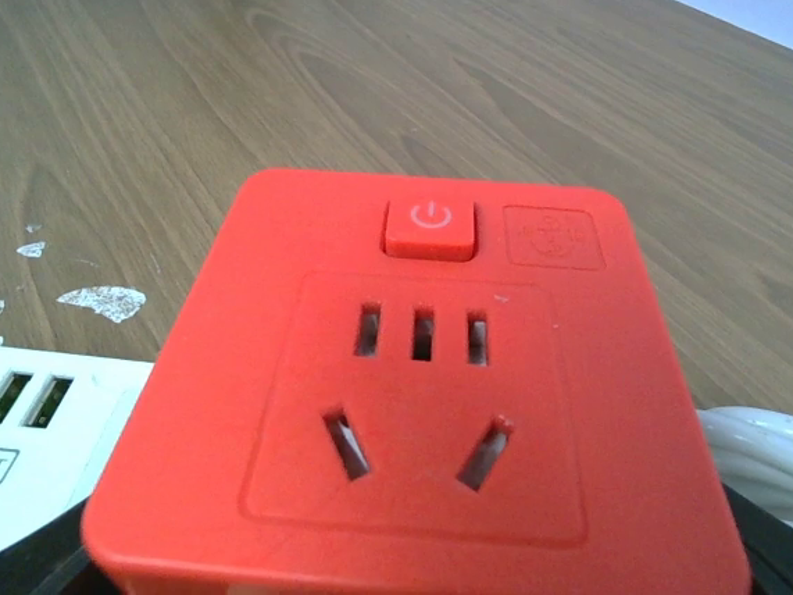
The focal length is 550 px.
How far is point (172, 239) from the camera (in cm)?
19.7
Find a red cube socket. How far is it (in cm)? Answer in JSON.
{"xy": [417, 389], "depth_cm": 5.8}
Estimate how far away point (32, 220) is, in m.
0.20
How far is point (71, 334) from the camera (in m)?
0.17
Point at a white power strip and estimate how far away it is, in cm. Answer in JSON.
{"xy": [43, 414], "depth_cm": 11.8}
